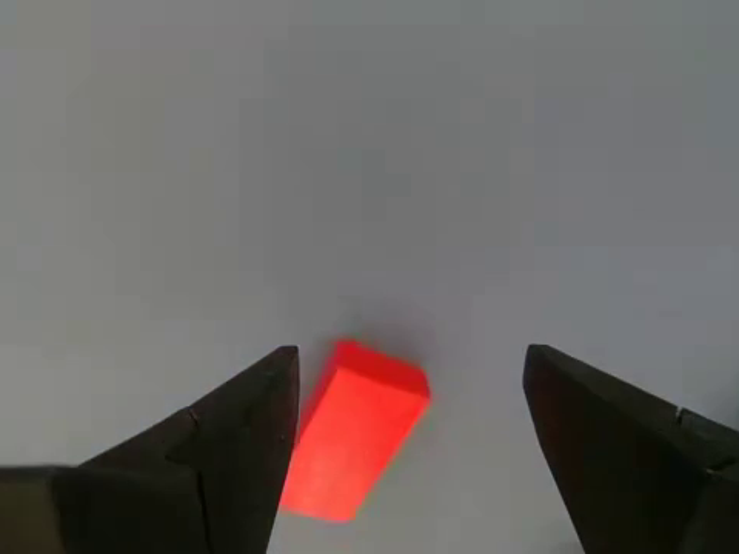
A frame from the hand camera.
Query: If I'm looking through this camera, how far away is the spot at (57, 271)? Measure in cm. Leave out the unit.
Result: 14.7
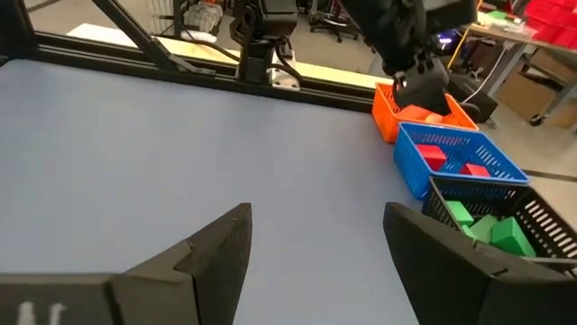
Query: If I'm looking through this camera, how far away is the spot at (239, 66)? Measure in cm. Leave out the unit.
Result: 49.7
